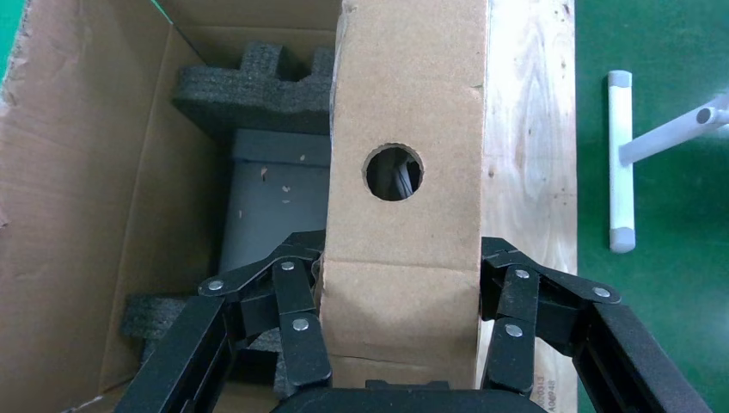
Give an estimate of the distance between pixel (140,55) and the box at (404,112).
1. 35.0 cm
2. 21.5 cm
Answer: 1. 35.0 cm
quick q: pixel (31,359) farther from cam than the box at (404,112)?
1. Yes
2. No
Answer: 1. Yes
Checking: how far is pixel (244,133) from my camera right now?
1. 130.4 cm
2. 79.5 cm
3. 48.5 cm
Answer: 3. 48.5 cm
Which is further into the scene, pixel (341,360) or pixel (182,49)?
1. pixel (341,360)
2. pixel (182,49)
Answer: 2. pixel (182,49)
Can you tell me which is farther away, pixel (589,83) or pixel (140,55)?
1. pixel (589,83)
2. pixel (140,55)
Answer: 1. pixel (589,83)
